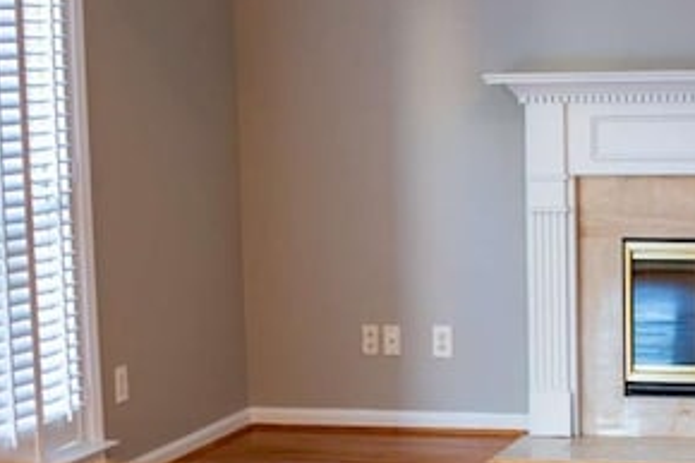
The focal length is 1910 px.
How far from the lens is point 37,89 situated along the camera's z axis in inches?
222

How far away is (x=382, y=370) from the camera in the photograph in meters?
7.01

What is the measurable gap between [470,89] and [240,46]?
879mm

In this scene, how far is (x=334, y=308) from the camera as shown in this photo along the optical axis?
7040 millimetres

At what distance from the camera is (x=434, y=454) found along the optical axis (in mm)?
6581

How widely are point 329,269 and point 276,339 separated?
1.12 feet

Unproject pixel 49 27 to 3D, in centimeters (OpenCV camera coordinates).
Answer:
(-87, -60, 570)

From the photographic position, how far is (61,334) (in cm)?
576

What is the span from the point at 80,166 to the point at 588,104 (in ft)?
5.83

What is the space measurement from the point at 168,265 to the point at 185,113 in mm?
532

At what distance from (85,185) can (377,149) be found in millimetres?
1369

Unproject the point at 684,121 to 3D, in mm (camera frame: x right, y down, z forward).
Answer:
(1143, -375, 6459)

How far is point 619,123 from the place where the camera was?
21.4 ft

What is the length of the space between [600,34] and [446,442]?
1533 millimetres

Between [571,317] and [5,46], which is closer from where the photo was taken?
[5,46]

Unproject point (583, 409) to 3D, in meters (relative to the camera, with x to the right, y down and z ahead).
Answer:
(0.83, 0.62, 6.68)

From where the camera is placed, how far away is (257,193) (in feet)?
23.2

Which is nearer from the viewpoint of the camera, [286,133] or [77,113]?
[77,113]

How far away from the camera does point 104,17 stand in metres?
6.03

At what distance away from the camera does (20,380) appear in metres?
5.53
